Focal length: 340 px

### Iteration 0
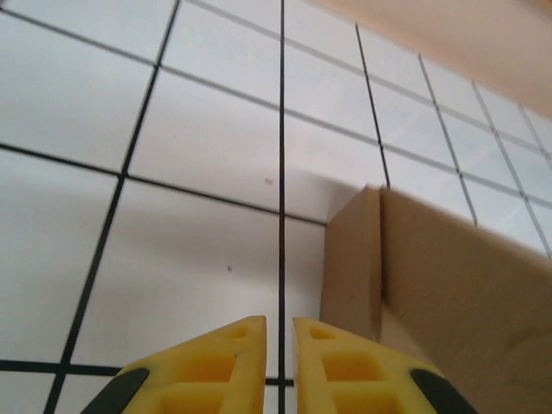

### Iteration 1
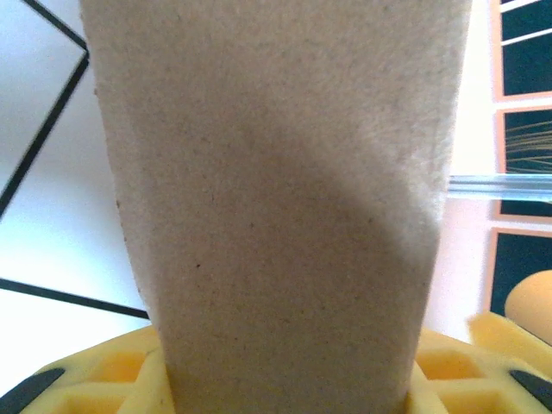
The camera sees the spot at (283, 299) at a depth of 6.1cm.
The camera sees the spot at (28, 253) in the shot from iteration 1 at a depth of 13.3cm.
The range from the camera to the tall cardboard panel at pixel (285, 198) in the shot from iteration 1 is 5.6cm.
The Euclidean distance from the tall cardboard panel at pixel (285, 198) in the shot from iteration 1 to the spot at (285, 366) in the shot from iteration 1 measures 3.2cm.
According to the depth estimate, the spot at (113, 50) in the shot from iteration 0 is 23.6cm from the camera.
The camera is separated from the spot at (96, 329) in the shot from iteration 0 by 15.1cm.
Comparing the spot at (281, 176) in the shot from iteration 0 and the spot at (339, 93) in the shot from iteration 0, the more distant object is the spot at (339, 93) in the shot from iteration 0.
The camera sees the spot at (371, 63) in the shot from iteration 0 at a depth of 38.4cm.
